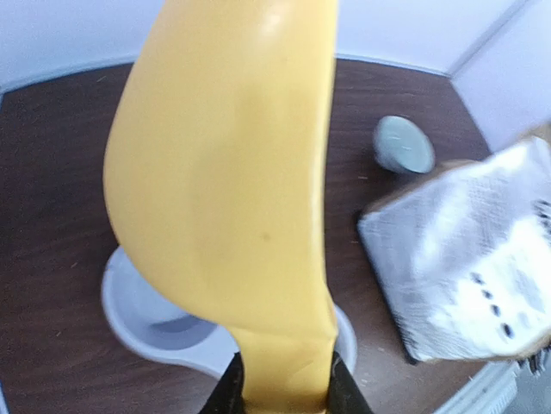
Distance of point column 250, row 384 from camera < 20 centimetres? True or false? True.
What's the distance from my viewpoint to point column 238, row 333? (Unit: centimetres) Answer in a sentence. Point column 238, row 333 appears at a camera distance of 6.6 centimetres.
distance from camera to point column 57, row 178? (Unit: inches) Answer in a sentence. From the lens, point column 57, row 178 is about 12.1 inches away.
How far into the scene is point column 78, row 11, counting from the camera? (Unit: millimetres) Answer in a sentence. From where the picture was taken, point column 78, row 11 is about 293 millimetres away.
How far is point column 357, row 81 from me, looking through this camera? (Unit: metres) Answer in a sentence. The distance between the lens and point column 357, row 81 is 0.553 metres.
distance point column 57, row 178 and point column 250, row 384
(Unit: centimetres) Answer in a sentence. Measured point to point, point column 57, row 178 and point column 250, row 384 are 39.3 centimetres apart.
